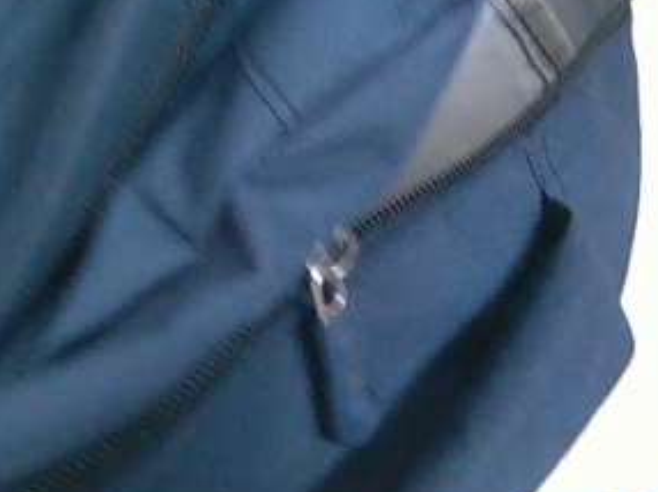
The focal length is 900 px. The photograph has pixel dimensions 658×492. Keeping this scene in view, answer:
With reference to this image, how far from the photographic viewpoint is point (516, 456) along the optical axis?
17.2cm

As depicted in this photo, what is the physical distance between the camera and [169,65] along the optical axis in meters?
0.132

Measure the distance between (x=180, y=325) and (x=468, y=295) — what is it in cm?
6.3

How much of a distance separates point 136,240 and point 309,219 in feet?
0.086

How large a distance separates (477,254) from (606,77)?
6.5cm

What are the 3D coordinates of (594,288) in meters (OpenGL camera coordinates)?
(0.054, -0.009, -0.185)

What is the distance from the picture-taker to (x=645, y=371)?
31.6 centimetres

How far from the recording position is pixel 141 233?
135 mm

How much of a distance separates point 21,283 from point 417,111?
0.065m

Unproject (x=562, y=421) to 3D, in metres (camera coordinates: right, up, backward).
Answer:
(0.046, -0.035, -0.179)

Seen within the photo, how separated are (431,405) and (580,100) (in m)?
0.079

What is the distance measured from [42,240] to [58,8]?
0.114 feet

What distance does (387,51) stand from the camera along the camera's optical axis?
12.9cm

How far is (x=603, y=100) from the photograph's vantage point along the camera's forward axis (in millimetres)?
209

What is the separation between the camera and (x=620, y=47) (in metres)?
0.218

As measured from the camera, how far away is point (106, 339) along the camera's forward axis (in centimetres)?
14.0

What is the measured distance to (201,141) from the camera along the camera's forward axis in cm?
13.3

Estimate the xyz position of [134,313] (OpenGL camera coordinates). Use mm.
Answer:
(-30, -10, -139)
